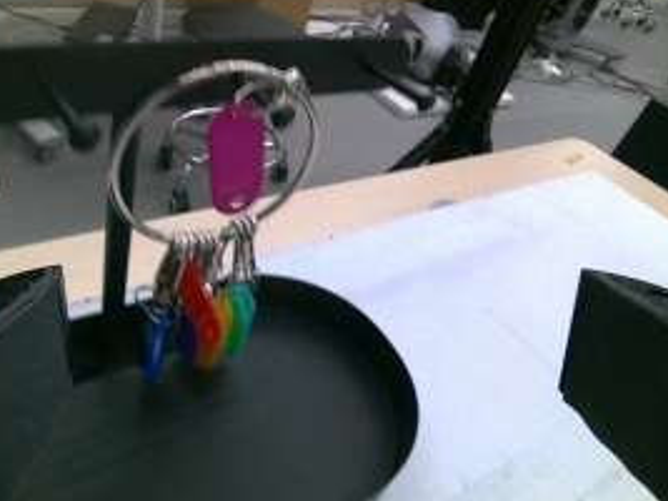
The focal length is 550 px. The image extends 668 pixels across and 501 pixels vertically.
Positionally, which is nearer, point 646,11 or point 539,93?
point 539,93

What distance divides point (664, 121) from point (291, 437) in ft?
6.905

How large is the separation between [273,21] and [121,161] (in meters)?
1.262

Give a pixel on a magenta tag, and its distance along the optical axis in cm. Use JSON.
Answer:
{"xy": [236, 156], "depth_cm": 19.6}

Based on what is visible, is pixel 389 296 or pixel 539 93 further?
pixel 539 93

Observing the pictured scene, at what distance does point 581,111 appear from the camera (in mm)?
2717

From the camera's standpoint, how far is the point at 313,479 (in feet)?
0.935

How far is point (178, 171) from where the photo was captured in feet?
5.098

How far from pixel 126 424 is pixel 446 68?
7.583 ft

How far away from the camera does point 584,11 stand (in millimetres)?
3649

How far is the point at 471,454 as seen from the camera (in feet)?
1.079

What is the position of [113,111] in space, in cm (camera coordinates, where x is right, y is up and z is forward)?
(-7.7, 4.9, 18.2)

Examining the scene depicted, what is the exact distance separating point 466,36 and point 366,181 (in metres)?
2.892

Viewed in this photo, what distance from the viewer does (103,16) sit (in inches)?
82.83

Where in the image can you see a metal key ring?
[133, 123]

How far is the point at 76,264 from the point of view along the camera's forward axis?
37.0cm

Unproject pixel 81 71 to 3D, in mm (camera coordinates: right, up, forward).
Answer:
(-81, 58, 167)

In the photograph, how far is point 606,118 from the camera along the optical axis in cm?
271.8

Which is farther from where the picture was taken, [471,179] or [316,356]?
[471,179]
